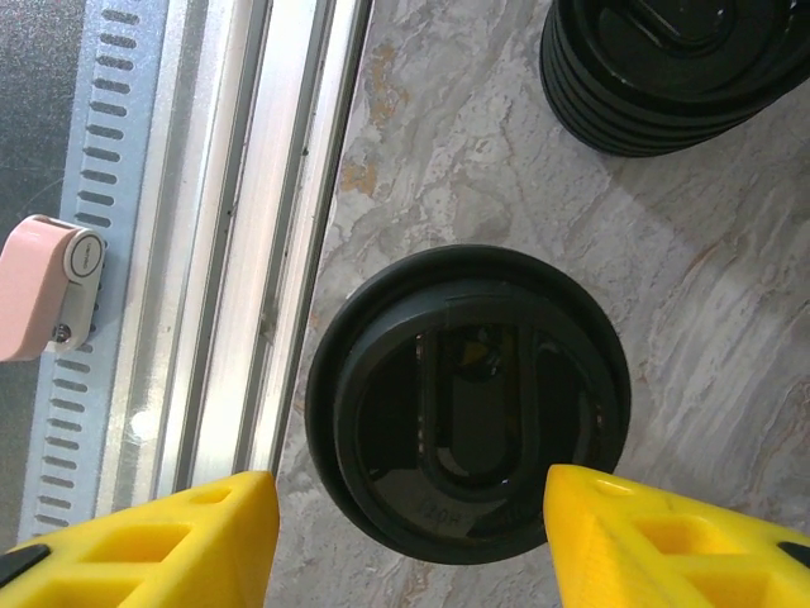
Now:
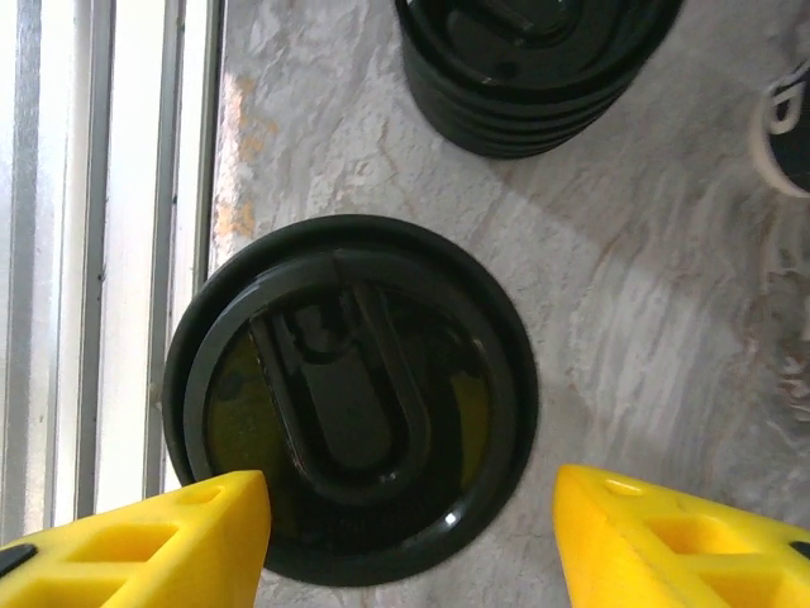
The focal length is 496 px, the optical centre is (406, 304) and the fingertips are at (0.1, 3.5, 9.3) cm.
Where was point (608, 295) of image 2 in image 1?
[694, 299]
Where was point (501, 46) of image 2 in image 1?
[645, 49]
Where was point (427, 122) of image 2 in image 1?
[550, 109]
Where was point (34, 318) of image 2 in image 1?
[173, 241]
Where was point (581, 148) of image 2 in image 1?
[695, 154]
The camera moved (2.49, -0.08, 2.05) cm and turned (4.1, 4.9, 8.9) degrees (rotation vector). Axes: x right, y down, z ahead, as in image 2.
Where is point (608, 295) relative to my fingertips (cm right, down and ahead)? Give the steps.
In image 1: (694, 299)
Lens distortion: small, but the parallax is too slight for a reliable depth
Depth by eye ≈ 23.2 cm
Right of the camera = (x − centre x) × depth / focal length = (608 − 406) × 23.2 / 496 = 9.4 cm
Down from the camera = (y − centre y) × depth / focal length = (295 − 304) × 23.2 / 496 = -0.4 cm
Offset = (right, down, depth) − fingertips = (9.4, -0.4, 23.2) − (0.1, 3.5, 9.3) = (9.3, -3.9, 13.9) cm
If I closed now, would that point be between the fingertips? no
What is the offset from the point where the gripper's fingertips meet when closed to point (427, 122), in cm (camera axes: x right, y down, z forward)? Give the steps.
In image 1: (550, 109)
Lens distortion: small
Corrected for the turn = (550, 109) rotated by (-4.1, -4.9, -8.9) degrees = (475, 136)
Disparity in x = 475 − 427 = 48 px
Pixels from centre = 475 − 406 = 69 px
Depth = (focal length × move right − pixels from centre × move ahead) / disparity = (496 × 2.49 − 69 × 2.05) / 48 = (1235.04 − 141.45) / 48 = 1093.59 / 48 = 22.8 cm
Right of the camera = (x − centre x) × depth / focal length = (427 − 406) × 22.8 / 496 = 1.0 cm
Down from the camera = (y − centre y) × depth / focal length = (122 − 304) × 22.8 / 496 = -8.4 cm
Offset = (right, down, depth) − fingertips = (1.0, -8.4, 22.8) − (0.1, 3.5, 9.3) = (0.9, -11.9, 13.5) cm
If I closed now, would that point be between the fingertips? no
